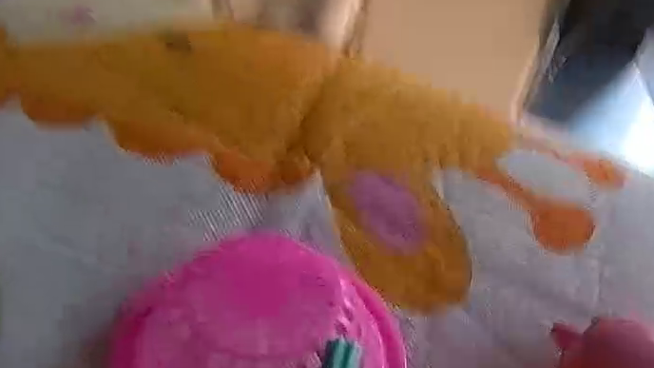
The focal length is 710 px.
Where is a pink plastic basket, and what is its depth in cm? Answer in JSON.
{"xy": [230, 336], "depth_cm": 17.5}
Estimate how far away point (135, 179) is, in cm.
22.8
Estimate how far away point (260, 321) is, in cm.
17.7
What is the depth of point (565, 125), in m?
1.210
